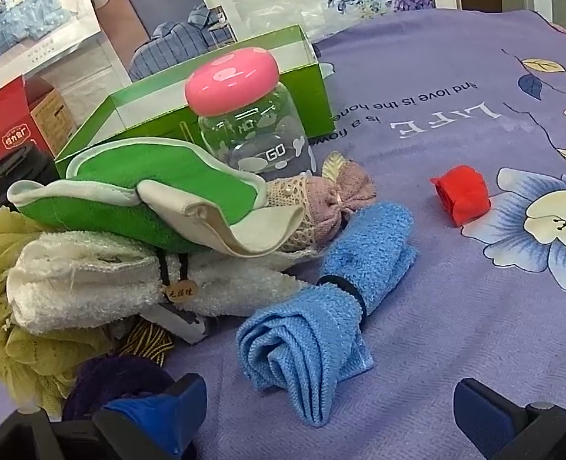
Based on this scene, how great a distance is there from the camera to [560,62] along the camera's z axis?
40.8 centimetres

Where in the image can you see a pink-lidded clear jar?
(252, 125)

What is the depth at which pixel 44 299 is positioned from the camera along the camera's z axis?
0.533ft

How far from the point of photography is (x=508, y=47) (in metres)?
0.463

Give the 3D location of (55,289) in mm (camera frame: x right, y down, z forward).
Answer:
(-97, 23, 167)

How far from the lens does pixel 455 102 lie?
0.396 meters

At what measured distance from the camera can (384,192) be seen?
1.026 feet

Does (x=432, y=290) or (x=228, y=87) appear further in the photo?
(x=228, y=87)

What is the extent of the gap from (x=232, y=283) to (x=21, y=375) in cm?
14.2

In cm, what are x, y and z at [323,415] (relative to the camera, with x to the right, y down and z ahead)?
(1.6, 8.0, 17.9)

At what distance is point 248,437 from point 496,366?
0.121 m

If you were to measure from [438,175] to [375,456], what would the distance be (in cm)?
21.6

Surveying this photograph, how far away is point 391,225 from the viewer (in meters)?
0.228

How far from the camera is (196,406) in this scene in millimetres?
122

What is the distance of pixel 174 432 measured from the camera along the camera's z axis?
10.4 cm

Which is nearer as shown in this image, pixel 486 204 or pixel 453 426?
pixel 453 426

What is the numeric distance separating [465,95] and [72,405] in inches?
16.58

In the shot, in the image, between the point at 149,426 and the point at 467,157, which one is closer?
the point at 149,426
